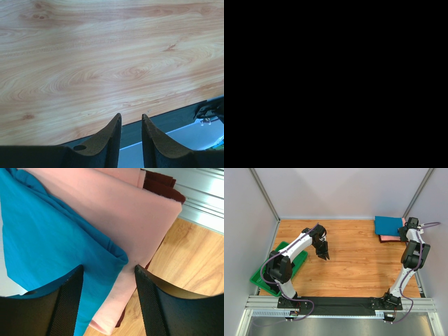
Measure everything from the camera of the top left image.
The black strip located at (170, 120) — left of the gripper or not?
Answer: No.
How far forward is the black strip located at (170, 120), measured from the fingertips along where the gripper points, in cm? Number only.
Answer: 17.1
